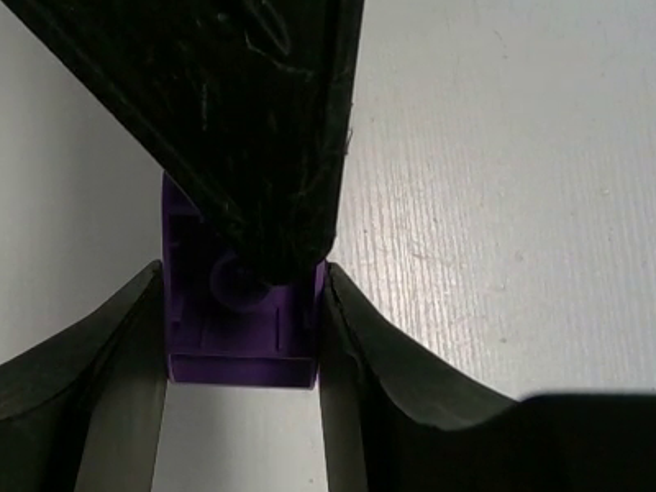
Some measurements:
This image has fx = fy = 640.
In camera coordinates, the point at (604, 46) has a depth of 0.342 metres.
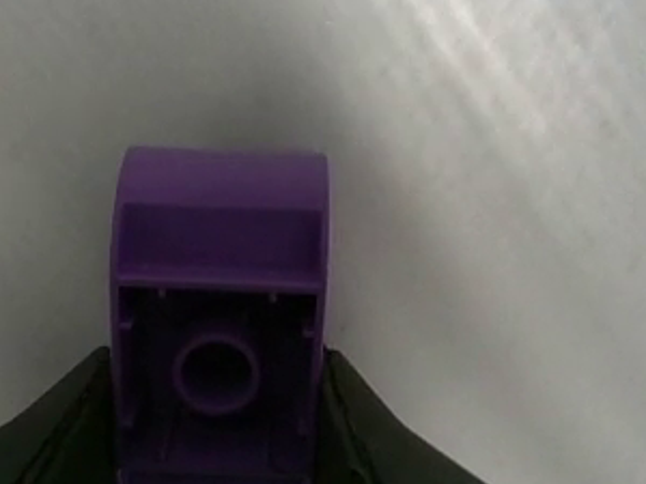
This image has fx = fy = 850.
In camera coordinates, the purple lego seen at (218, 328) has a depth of 0.123 metres.
